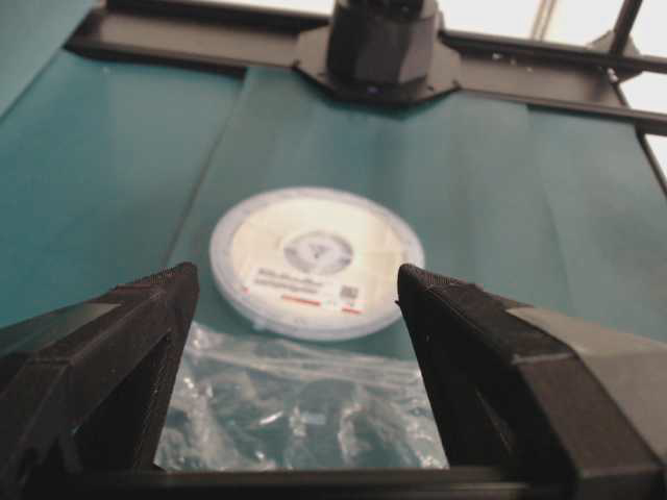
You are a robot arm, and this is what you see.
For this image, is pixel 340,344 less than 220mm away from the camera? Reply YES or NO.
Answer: NO
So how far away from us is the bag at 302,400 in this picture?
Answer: 438mm
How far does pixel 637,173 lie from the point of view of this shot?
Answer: 679mm
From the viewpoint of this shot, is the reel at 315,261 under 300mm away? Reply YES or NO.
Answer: NO
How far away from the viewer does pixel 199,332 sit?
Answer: 473mm
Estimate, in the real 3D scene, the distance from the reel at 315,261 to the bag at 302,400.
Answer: 127mm
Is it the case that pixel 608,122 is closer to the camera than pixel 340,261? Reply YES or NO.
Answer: NO
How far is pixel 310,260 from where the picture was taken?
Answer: 528mm
